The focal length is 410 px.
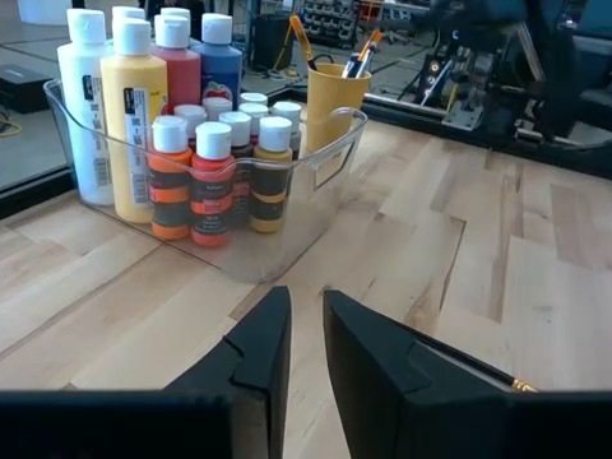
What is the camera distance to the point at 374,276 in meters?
0.36

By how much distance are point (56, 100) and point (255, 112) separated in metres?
0.17

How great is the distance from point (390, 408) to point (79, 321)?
259mm

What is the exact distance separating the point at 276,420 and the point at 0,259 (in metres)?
0.33

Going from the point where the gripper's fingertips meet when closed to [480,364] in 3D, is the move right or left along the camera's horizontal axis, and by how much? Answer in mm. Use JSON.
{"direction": "right", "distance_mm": 118}

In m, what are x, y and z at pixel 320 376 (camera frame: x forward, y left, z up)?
(0.247, -0.008, -0.088)

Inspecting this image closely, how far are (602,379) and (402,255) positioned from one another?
0.17 metres

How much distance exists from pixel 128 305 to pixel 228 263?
8.5cm

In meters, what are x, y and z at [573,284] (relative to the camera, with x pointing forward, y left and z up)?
(0.393, -0.241, -0.050)

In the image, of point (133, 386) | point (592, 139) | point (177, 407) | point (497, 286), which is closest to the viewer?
point (177, 407)

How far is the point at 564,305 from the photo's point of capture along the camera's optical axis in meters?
0.36

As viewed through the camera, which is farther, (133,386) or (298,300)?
(298,300)

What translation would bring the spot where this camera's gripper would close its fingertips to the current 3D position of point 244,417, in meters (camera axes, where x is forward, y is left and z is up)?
(-0.071, 0.006, 0.002)

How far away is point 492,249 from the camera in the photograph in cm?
42.7

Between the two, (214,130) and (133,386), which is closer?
(133,386)

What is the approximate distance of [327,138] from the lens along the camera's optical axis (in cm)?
55.2

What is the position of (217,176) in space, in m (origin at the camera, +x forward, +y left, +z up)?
(0.317, 0.069, 0.041)

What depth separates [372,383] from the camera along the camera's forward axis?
0.07 meters

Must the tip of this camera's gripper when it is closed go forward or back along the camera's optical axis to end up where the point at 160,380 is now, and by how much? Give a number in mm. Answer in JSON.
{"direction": "forward", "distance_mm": 123}

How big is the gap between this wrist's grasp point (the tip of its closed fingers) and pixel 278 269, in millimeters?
224

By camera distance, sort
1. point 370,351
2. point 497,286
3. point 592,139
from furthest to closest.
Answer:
point 592,139 → point 497,286 → point 370,351

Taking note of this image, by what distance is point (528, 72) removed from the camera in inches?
26.18

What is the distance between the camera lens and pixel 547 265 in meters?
0.42

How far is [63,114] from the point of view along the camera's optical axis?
33.8cm

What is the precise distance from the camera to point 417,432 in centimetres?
5.5

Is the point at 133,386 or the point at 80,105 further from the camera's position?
the point at 80,105

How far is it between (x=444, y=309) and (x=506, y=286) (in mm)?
76
